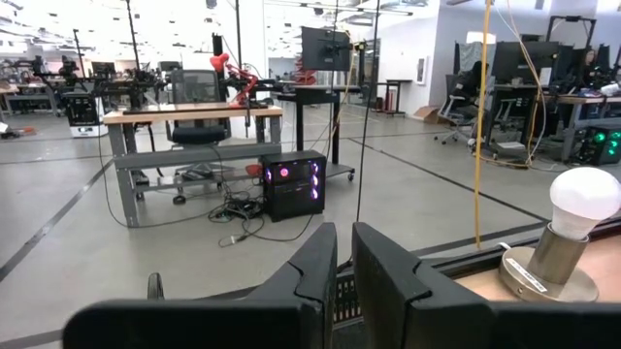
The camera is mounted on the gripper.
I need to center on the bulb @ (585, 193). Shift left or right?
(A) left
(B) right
(B)
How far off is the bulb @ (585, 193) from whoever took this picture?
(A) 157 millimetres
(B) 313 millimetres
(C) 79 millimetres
(B)
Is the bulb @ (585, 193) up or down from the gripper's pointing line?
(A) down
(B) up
(A)
